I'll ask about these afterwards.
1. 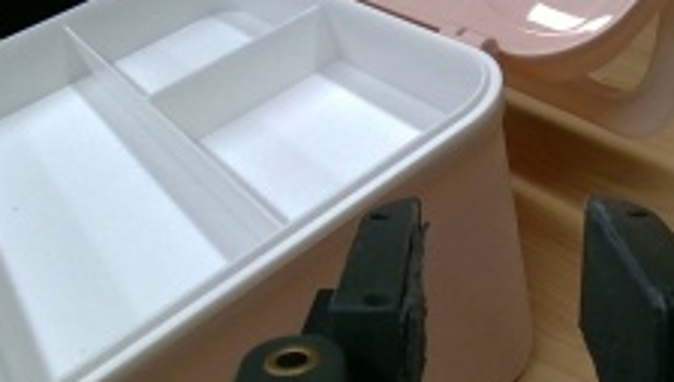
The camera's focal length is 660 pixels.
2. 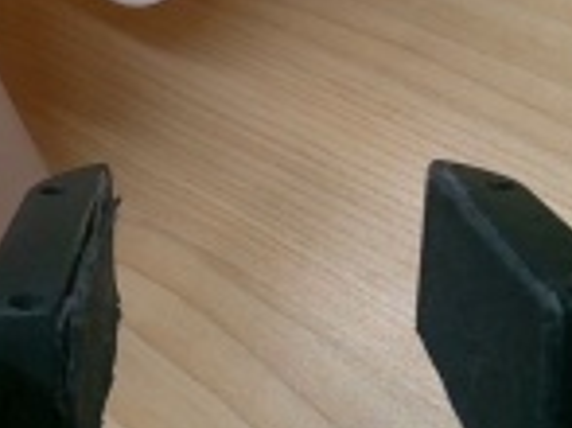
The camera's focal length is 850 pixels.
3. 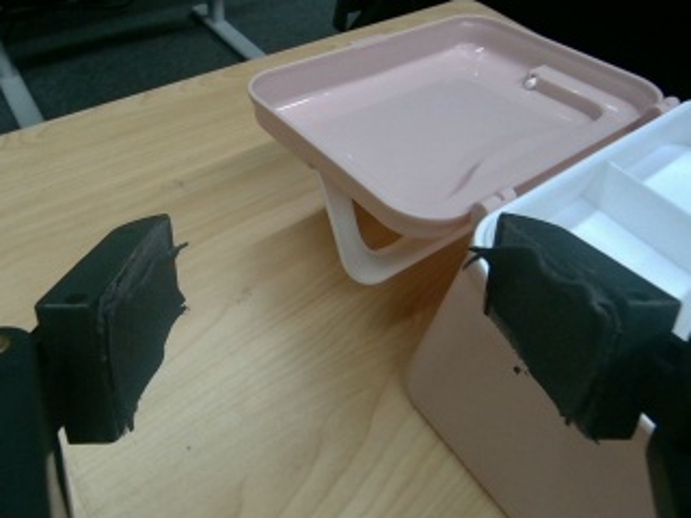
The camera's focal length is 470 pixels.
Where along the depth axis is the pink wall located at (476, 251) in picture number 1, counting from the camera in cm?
That's 20.0 cm.
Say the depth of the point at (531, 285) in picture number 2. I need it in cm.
Roughly 7.7 cm from the viewpoint.
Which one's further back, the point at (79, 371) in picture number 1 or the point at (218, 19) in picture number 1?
The point at (218, 19) in picture number 1 is the more distant one.
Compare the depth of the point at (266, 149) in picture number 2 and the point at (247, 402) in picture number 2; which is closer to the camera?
That would be the point at (247, 402) in picture number 2.
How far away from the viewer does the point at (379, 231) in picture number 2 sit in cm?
Roughly 21.4 cm.
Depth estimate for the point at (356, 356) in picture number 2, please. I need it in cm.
Maybe 19.7 cm.
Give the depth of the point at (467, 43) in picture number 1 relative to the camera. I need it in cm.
Roughly 19.6 cm.
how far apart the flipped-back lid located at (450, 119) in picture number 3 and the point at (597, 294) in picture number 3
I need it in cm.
About 25.2 cm apart.
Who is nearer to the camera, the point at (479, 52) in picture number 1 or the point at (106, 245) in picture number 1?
the point at (479, 52) in picture number 1
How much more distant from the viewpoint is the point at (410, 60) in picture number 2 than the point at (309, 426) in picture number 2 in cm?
Approximately 5.5 cm.
